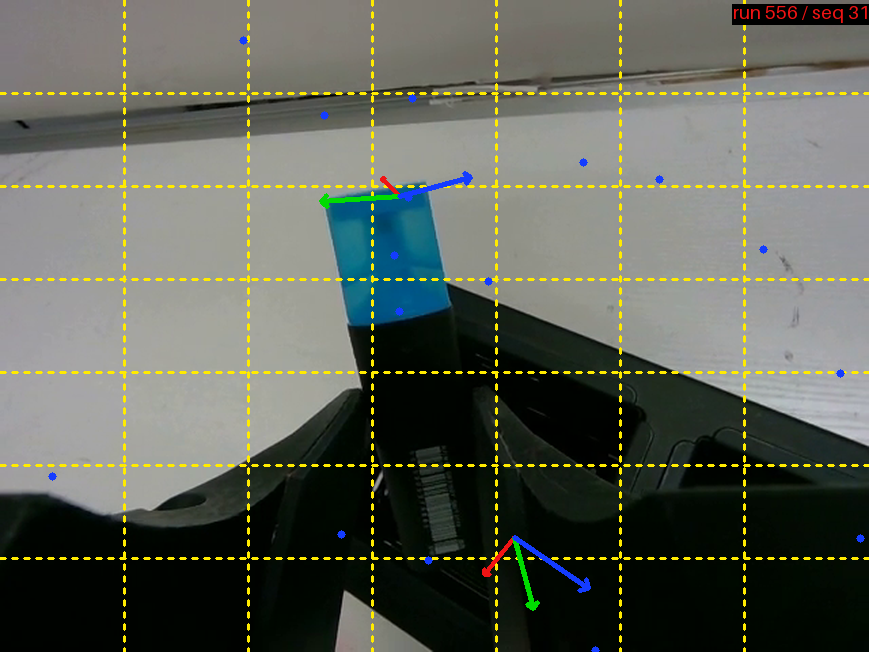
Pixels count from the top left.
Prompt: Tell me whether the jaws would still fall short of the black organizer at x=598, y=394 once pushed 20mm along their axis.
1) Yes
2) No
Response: 2

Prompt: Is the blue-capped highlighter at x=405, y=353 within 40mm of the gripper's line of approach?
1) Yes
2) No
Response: 1

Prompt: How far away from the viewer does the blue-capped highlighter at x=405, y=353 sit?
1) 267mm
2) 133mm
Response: 2

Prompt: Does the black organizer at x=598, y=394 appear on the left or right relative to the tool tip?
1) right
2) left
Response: 1

